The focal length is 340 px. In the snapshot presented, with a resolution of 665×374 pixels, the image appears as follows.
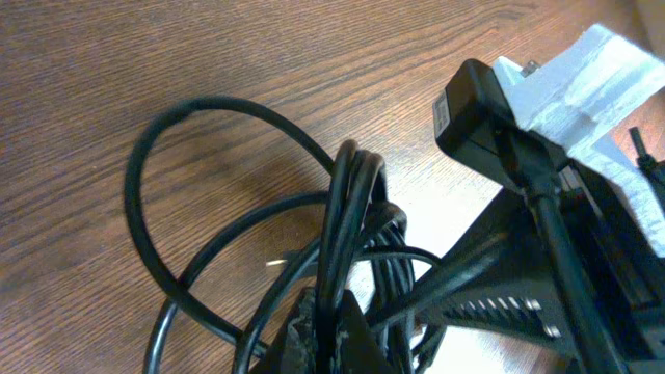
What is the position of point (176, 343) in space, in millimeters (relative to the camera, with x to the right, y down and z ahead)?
(-76, 75, 161)

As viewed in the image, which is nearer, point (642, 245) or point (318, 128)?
point (642, 245)

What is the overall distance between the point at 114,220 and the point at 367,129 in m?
0.162

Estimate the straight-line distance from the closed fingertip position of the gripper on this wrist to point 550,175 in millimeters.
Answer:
77

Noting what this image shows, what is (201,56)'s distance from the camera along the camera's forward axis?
0.612 ft

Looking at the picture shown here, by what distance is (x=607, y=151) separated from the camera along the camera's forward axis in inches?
4.13

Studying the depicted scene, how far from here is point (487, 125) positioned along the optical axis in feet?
0.342

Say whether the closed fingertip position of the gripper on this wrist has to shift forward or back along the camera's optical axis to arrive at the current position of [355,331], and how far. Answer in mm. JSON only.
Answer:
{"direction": "back", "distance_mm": 27}

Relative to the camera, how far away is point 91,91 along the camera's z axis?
6.21 inches

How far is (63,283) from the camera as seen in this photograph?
0.468 feet

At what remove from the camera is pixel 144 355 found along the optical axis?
15.4 cm

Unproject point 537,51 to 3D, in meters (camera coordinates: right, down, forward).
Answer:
(0.236, -0.157, 0.386)

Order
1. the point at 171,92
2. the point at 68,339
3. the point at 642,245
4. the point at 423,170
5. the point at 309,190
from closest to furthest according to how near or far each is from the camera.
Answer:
the point at 642,245 → the point at 68,339 → the point at 171,92 → the point at 309,190 → the point at 423,170

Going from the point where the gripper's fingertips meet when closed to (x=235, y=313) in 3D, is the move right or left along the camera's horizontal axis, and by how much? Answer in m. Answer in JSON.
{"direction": "left", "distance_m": 0.051}

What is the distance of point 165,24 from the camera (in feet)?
0.588

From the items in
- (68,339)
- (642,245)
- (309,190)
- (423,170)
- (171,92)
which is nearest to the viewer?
(642,245)

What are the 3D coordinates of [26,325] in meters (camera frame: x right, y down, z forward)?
(-0.124, 0.056, 0.135)

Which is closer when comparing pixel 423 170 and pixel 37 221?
pixel 37 221

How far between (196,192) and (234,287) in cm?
5.4

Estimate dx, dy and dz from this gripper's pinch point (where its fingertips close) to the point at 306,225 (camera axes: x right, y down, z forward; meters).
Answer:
(-0.016, -0.011, 0.110)

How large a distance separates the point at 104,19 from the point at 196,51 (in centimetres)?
4.4

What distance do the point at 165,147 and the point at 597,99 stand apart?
17.7 centimetres

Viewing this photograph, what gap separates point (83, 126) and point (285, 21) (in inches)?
5.19

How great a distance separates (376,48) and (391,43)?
17 millimetres

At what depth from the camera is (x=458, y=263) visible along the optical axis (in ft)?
0.438

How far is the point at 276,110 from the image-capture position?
8.11 inches

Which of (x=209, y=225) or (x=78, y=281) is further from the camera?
(x=209, y=225)
